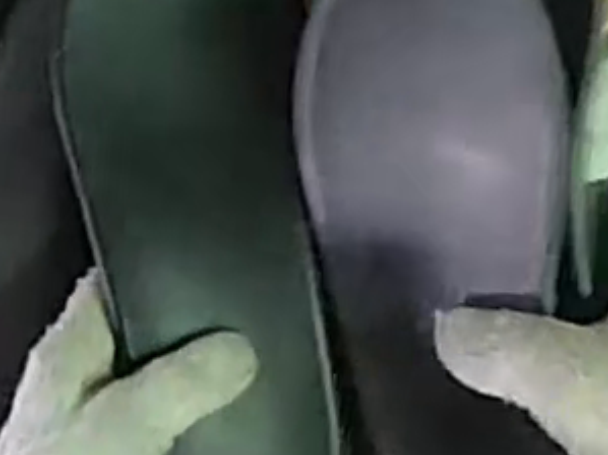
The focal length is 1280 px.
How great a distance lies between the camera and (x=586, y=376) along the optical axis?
1.371ft

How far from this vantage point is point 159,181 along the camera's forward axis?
0.48 m

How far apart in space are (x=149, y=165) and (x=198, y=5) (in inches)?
2.47

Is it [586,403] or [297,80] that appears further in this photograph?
[297,80]

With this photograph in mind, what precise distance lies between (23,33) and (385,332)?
0.21 metres

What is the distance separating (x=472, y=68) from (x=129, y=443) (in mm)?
173

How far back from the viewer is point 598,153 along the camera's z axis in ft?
1.84

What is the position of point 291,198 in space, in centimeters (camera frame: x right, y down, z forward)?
(-0.5, -1.1, 48.6)

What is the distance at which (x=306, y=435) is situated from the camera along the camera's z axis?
1.589 feet

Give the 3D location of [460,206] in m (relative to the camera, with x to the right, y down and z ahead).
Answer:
(0.054, -0.007, 0.446)

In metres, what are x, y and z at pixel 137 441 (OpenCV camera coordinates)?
(-0.058, 0.075, 0.440)

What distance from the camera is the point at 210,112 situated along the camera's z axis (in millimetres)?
481

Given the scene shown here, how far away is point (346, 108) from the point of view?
0.45 m

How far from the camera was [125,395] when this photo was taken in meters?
0.45

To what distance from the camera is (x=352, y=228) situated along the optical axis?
1.530 feet

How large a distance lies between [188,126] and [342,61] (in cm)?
7.0

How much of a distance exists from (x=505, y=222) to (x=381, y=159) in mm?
48

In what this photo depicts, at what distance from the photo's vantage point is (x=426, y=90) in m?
0.43

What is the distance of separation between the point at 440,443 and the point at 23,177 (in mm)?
207
